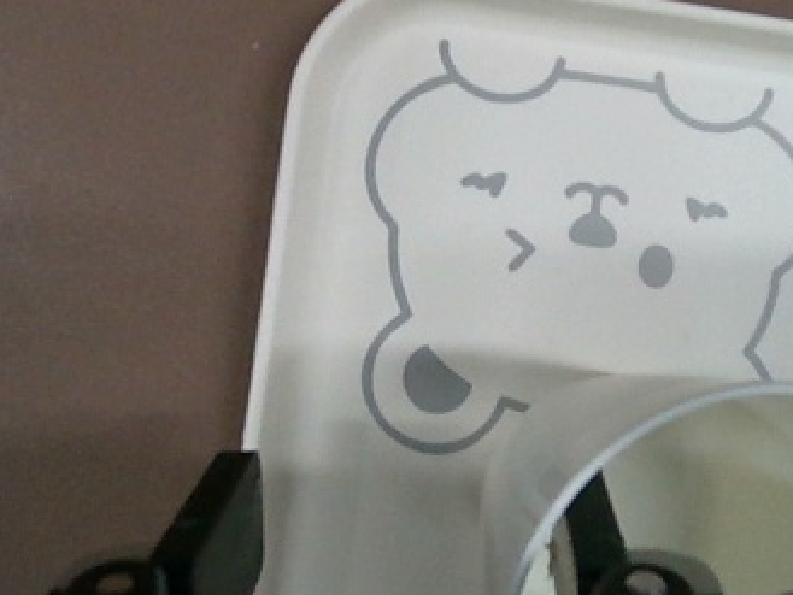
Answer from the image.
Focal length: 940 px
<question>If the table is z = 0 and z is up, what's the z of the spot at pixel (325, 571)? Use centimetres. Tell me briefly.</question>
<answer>Its height is 0.0 cm.</answer>
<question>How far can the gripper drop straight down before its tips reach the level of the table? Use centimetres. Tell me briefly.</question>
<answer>The tips are 4.1 cm up.</answer>
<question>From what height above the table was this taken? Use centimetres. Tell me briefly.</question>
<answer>The camera is at 21.0 cm.</answer>
